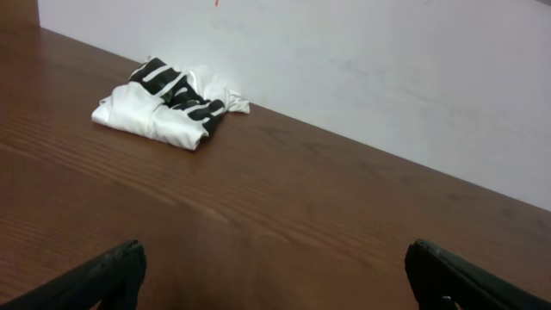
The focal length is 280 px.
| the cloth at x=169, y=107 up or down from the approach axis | down |
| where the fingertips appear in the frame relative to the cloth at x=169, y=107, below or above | below |
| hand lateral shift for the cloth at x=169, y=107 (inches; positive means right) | -6.5 |
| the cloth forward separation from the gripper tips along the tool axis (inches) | 13.4 |
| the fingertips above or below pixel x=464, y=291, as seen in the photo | above |
